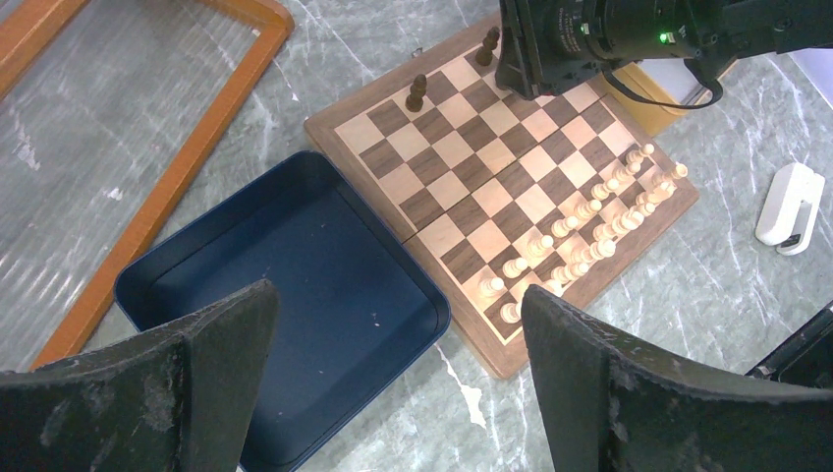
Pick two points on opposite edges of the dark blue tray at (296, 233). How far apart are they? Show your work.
True size ≈ 19.7 cm
Edge pixels: (211, 209), (363, 407)
Size in the image = √((363 - 211)² + (407 - 209)²) = 250 px
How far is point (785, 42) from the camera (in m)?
0.192
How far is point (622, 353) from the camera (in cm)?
8.5
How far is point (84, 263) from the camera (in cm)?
34.4
